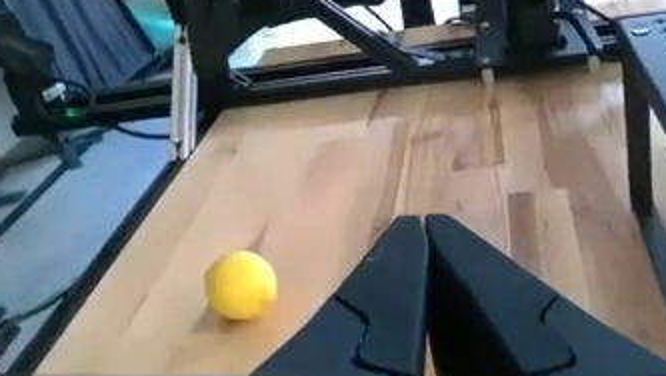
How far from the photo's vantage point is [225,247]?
524 millimetres

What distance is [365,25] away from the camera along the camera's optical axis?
26.59 inches

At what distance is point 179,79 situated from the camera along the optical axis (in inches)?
27.46

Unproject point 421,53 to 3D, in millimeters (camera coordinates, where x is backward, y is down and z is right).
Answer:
(-695, -147, 96)

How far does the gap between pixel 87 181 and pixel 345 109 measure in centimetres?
217.3

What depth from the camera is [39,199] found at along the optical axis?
101.85 inches

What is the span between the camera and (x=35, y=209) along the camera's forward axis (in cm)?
252.3

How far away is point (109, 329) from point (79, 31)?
2.873 metres

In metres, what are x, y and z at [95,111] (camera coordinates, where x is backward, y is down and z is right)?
(-0.808, -0.096, -0.291)

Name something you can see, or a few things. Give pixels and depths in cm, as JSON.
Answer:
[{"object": "lemon", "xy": [243, 285], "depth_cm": 42.7}]

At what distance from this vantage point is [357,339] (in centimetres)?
6.6

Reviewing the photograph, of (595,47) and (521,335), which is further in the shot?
(595,47)

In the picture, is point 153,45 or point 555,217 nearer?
point 555,217

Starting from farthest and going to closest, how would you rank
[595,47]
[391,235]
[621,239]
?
[595,47]
[621,239]
[391,235]

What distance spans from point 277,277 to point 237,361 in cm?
7.7

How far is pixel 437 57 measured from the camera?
2.256 feet

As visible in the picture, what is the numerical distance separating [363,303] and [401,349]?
0.036ft

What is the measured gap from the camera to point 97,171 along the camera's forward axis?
8.779 ft
